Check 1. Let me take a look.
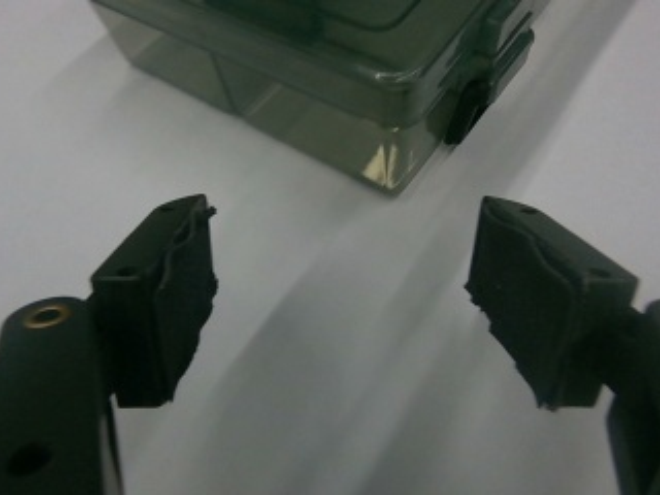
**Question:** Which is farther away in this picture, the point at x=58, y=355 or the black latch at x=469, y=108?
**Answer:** Farther: the black latch at x=469, y=108

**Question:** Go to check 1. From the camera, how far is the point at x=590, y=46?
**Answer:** The camera is 15.5 centimetres from the point at x=590, y=46.

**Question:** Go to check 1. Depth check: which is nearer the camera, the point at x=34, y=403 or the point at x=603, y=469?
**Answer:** Pretty sure it's the point at x=34, y=403.

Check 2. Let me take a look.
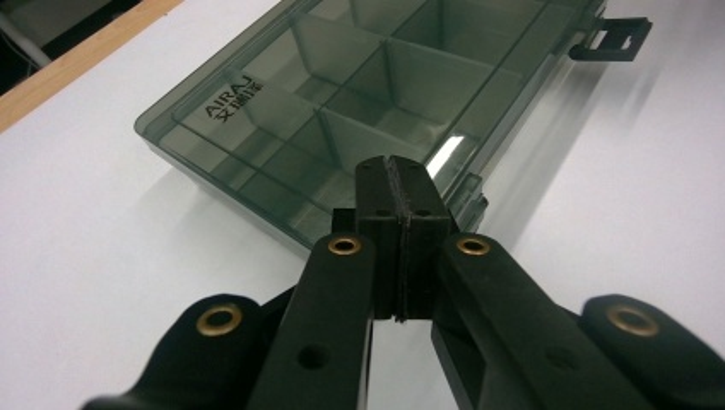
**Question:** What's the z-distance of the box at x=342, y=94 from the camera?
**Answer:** 15.8 centimetres from the camera.

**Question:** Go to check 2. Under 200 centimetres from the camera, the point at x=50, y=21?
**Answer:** Yep

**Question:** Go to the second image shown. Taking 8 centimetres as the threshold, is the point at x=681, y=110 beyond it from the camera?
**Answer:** Yep

